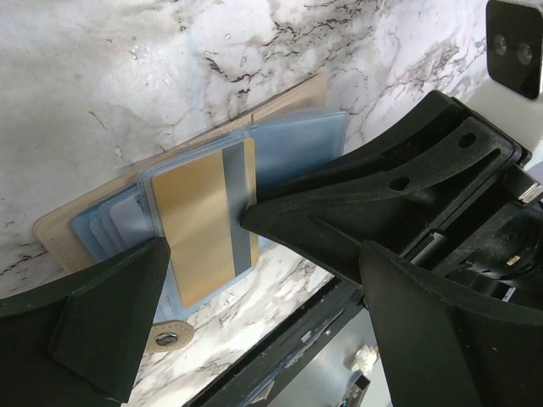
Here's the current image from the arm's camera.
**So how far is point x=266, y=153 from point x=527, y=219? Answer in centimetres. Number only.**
14.1

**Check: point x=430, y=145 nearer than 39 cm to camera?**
yes

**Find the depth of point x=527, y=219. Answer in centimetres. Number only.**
17.2

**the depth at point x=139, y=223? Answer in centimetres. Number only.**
13.9

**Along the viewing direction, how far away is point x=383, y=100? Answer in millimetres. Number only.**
257

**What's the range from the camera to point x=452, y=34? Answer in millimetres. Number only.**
291

